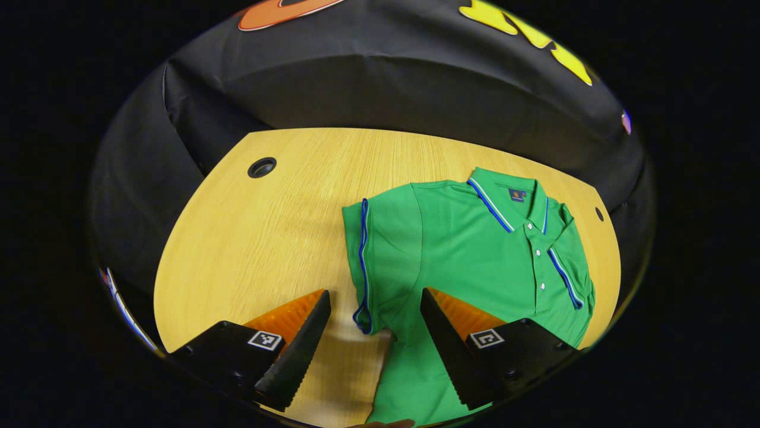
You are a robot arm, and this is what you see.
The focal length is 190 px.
Query: open gripper how much for the sleeve near (381, 219)?
Result: 7.3 centimetres.
Query: How far from the camera would you say the collar is?
Result: 24.7 centimetres.
Query: Tell me how far into the scene the sleeve near (381, 219) sits, measured from the camera.
Result: 21.1 centimetres.
